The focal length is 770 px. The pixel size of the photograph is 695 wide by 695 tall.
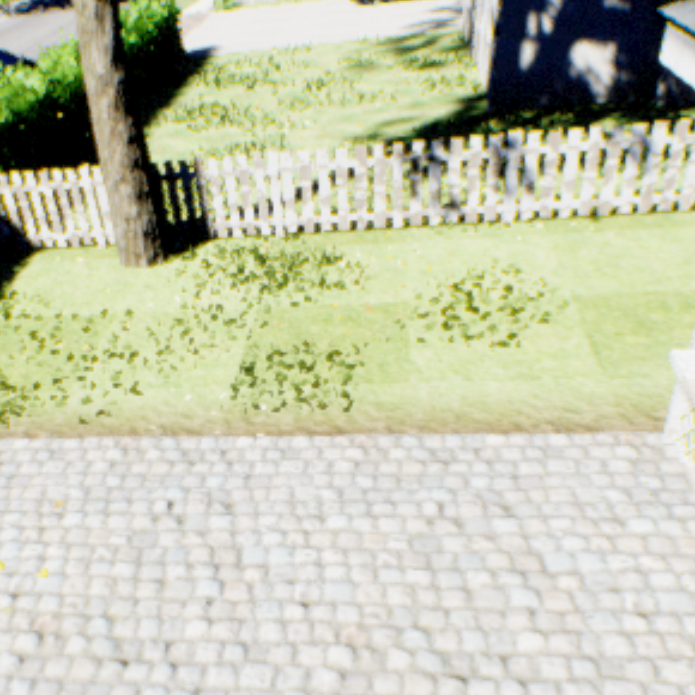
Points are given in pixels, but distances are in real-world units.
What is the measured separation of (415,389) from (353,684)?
394 centimetres

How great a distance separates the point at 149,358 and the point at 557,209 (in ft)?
22.8

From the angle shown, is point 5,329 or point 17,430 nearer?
point 17,430

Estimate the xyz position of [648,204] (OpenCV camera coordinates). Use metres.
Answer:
(4.28, -1.94, 12.35)

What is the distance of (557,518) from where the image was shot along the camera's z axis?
6.69m

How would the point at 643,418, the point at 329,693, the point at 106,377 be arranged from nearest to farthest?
the point at 329,693 → the point at 643,418 → the point at 106,377

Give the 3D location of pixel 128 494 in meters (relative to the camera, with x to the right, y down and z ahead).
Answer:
(-2.15, 1.44, 7.16)

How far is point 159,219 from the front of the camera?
11920 mm

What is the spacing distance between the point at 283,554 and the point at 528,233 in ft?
24.3

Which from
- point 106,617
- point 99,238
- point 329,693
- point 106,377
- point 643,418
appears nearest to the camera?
point 329,693

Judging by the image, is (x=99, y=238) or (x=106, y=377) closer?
(x=106, y=377)

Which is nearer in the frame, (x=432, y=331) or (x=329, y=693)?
(x=329, y=693)

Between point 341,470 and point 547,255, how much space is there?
550cm

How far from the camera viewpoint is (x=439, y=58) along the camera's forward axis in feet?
77.2

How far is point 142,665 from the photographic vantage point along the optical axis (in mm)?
5363

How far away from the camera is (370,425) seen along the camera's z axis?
803 cm

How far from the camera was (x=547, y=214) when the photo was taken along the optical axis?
12455 millimetres

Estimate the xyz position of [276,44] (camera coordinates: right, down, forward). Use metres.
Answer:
(-2.61, -10.02, 28.01)

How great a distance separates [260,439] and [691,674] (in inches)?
172

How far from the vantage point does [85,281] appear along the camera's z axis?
11746 mm

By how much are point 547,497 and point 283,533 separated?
235 centimetres

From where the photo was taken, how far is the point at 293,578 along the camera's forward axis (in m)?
6.13

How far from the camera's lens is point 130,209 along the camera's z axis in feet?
38.0
